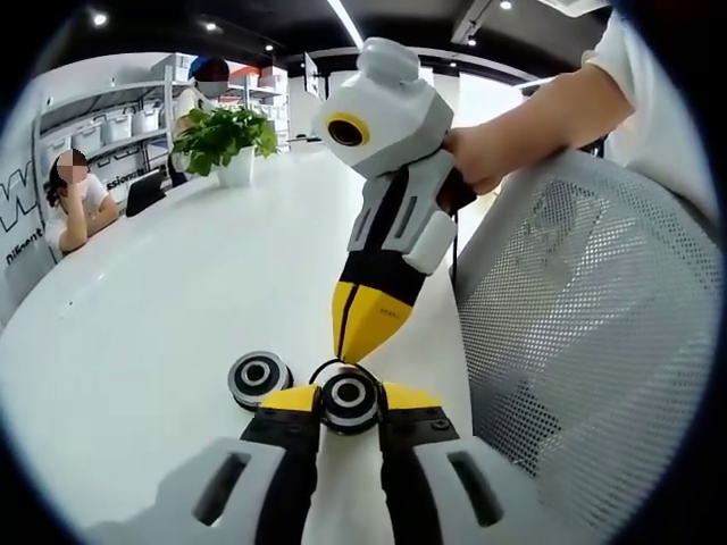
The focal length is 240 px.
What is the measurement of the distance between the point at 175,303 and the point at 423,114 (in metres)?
0.290

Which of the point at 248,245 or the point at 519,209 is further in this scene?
the point at 248,245

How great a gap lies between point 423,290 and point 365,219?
11.0 cm

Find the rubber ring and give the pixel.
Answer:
(325,367)

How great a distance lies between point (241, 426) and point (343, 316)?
0.101m

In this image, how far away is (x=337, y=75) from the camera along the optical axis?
425.7 centimetres

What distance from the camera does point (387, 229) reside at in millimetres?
154

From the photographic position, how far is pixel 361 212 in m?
0.174

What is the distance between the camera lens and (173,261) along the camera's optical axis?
290mm

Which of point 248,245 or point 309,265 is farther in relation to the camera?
point 248,245

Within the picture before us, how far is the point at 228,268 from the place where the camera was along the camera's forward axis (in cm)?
27.3

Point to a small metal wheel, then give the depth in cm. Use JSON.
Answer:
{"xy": [348, 399], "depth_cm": 12.5}

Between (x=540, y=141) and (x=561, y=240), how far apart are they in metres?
0.093

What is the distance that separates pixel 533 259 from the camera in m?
0.166

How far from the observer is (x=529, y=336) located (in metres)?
0.143

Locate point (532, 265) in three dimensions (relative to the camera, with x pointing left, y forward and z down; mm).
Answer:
(-150, 166, -9)

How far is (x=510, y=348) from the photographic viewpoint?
0.507 feet

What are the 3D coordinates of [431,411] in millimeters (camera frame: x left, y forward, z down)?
(-29, 81, 54)

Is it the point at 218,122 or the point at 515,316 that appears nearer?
the point at 515,316
